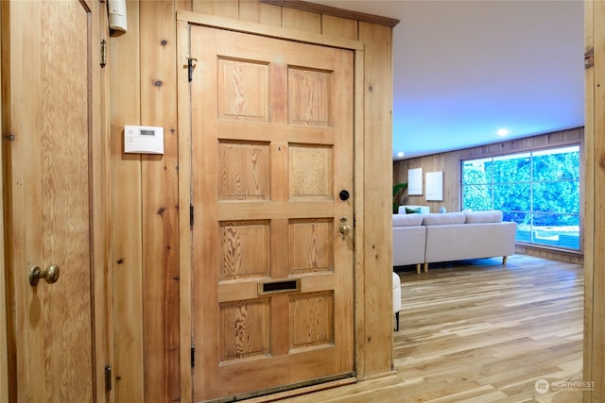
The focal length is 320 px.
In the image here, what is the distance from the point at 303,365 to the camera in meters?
1.82

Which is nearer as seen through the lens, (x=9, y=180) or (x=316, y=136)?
(x=9, y=180)

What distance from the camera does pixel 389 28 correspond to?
78.1 inches

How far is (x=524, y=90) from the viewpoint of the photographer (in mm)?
3527

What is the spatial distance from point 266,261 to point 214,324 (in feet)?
1.37

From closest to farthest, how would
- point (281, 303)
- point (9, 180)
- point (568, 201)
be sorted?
point (9, 180)
point (281, 303)
point (568, 201)

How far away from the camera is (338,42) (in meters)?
1.85

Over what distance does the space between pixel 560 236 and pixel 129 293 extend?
23.2 feet

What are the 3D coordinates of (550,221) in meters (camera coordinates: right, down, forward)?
(4.72, 0.38, 6.05)

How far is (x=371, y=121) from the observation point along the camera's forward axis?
1938 millimetres

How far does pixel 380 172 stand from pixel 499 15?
1.24m

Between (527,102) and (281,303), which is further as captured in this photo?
(527,102)

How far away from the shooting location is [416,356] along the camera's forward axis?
7.42 ft

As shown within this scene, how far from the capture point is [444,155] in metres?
8.49

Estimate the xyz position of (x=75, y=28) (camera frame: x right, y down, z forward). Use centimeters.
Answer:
(-81, -62, 114)

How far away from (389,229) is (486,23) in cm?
150

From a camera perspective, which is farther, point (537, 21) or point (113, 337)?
point (537, 21)

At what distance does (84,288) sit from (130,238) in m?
0.36

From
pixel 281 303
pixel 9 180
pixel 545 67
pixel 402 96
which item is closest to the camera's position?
pixel 9 180

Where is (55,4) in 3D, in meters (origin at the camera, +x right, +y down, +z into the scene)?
(-0.76, -0.61, 0.98)

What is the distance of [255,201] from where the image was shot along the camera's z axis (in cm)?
174

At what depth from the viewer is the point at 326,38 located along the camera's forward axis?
1.84 meters

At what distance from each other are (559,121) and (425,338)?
4.58 metres
